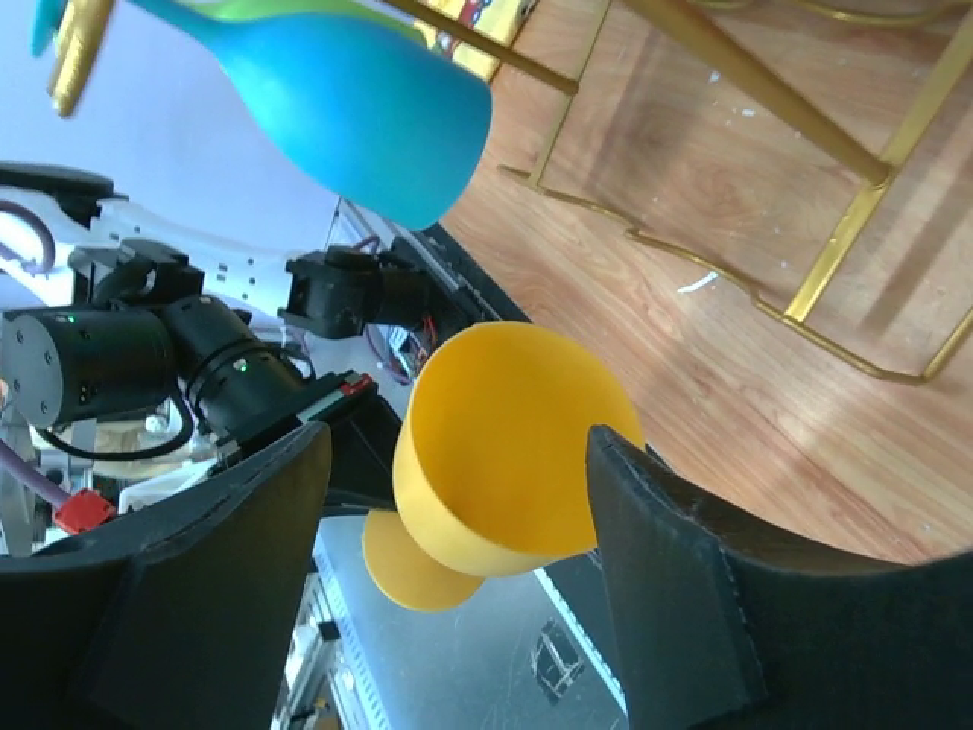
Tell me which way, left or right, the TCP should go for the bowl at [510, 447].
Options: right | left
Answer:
right
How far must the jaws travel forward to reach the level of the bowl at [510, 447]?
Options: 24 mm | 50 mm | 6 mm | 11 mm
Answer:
24 mm
